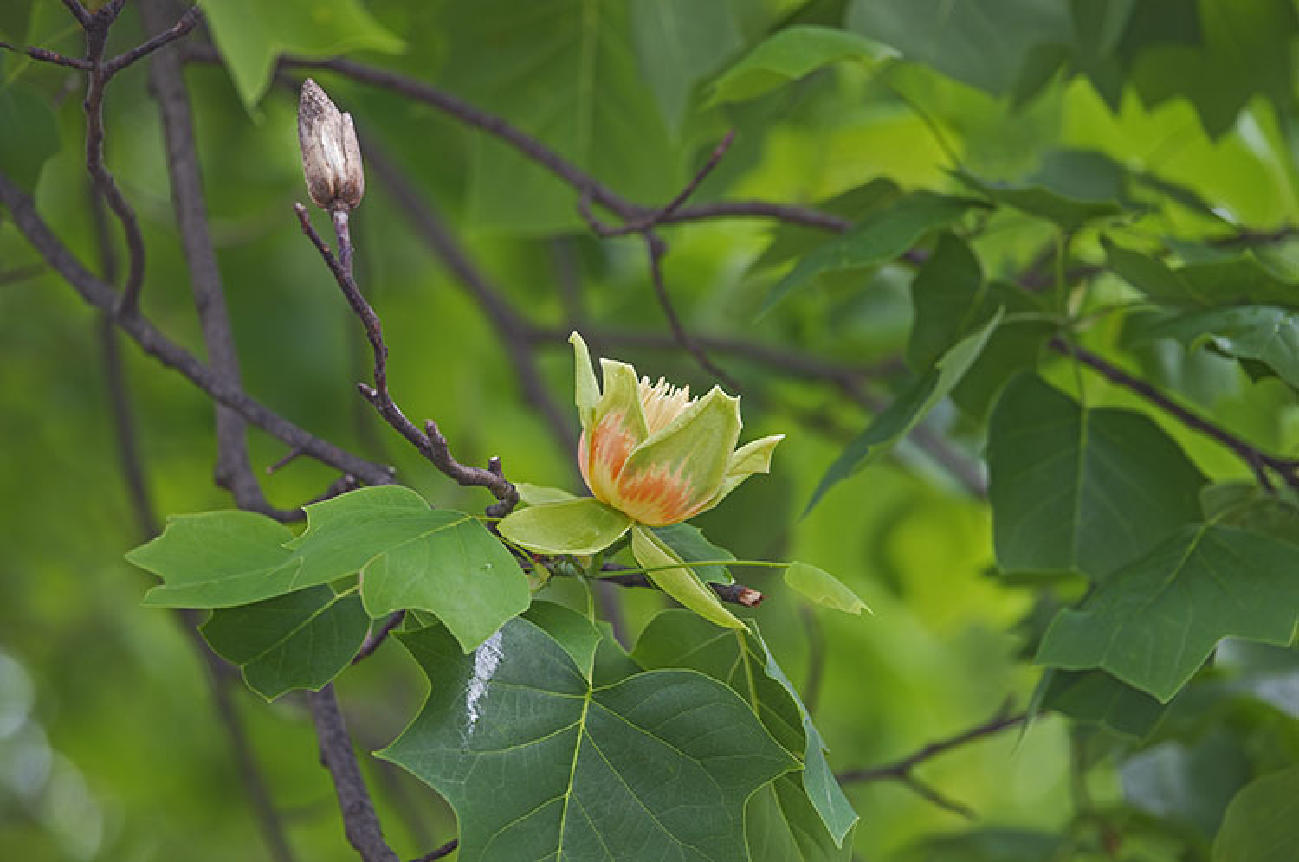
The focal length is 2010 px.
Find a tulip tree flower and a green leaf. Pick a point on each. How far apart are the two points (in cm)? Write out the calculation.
Tulip tree flower: at (646, 475), depth ≈ 54.9 cm
Green leaf: at (345, 547), depth ≈ 52.3 cm
Offset in the image plane ≈ 8.1 cm
Depth offset = 54.9 − 52.3 = 2.6 cm
Straight-line distance = √(offset in the image plane² + depth offset²) = √(8.1² + 2.6²) = 8.5 cm
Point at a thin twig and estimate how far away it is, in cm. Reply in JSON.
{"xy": [381, 392], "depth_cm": 52.4}
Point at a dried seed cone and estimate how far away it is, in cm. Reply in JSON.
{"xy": [329, 151], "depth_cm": 52.1}
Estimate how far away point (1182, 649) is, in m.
0.642
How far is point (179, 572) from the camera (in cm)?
54.2
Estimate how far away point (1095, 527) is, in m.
0.745
